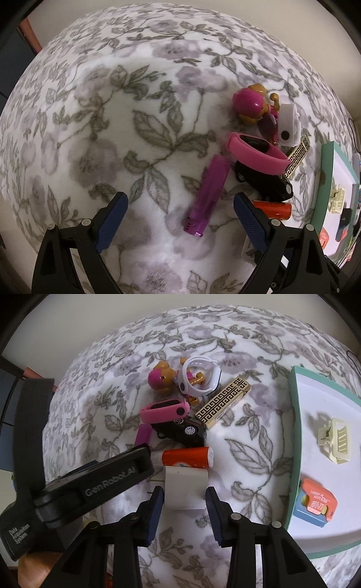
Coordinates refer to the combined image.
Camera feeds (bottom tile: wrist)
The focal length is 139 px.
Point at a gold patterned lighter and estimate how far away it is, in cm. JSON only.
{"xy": [223, 402], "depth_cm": 14.6}
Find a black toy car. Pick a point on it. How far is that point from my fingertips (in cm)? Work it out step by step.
Where the fingertips would meet: pixel (184, 491), depth ≈ 12.9 cm
Black toy car: pixel (183, 432), depth ≈ 13.6 cm
Ahead = object depth − fingertip depth = 13.6 − 12.9 = 0.7 cm
Right of the fingertips ≈ -0.1 cm
Down from the fingertips ≈ -5.7 cm
Straight-line distance = √(ahead² + right² + down²) = √(0.7² + (-0.1)² + (-5.7)²) = 5.7 cm
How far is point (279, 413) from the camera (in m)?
0.14
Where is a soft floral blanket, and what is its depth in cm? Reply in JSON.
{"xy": [248, 452], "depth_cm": 14.3}
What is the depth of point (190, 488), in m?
0.12
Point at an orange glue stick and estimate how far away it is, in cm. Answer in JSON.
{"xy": [187, 457], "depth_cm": 13.7}
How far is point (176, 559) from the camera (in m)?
0.14
